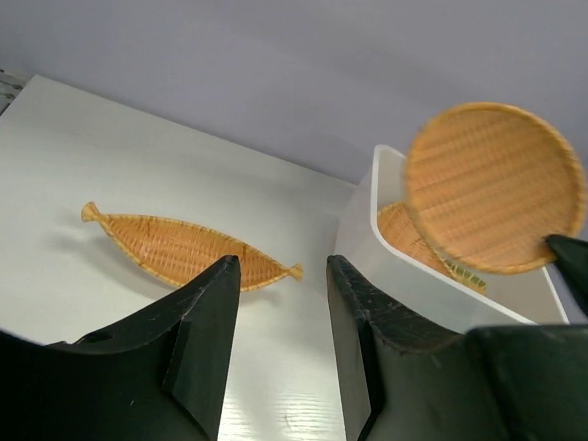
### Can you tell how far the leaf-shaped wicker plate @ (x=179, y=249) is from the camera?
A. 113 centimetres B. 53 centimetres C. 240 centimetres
B

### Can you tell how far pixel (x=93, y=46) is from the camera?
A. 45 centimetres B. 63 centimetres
B

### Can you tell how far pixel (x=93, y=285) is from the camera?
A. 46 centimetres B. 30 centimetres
A

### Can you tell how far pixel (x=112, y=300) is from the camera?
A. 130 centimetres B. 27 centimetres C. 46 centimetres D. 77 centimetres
C

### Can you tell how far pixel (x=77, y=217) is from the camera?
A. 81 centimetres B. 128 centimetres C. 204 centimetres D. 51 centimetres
D

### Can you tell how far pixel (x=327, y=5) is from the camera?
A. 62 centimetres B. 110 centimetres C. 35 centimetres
A

